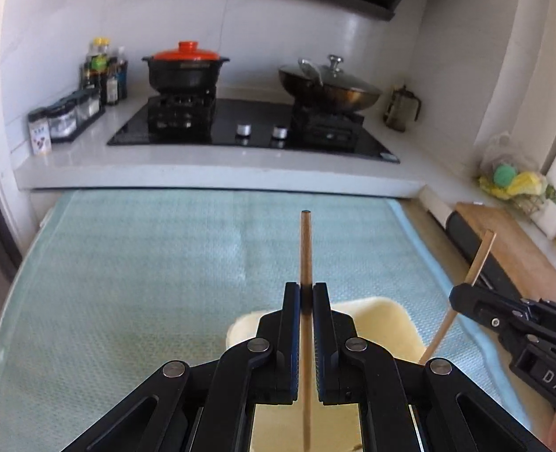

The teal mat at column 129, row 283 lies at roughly thirty-four centimetres from the camera.
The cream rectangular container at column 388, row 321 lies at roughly twenty-three centimetres from the camera.
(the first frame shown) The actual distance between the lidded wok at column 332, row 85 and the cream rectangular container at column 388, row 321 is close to fifty-seven centimetres.
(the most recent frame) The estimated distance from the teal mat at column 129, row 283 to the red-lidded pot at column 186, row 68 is fifty-two centimetres.
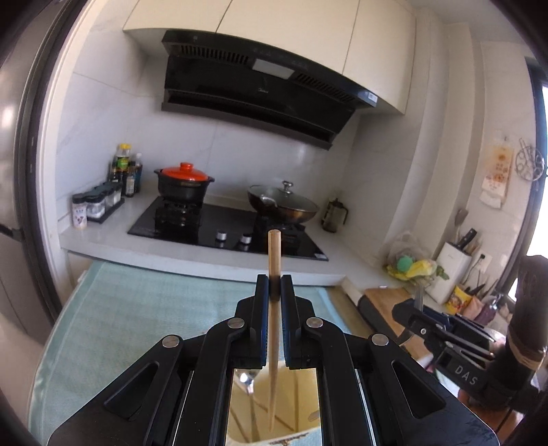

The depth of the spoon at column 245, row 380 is twenty-four centimetres.
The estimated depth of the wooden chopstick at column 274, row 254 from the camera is thirteen centimetres.
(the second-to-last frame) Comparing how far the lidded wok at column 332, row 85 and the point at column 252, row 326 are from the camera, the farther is the lidded wok at column 332, row 85.
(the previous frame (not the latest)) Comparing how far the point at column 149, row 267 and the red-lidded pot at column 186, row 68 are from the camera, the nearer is the point at column 149, row 267.
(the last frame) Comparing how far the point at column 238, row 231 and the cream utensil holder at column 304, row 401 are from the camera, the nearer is the cream utensil holder at column 304, row 401.
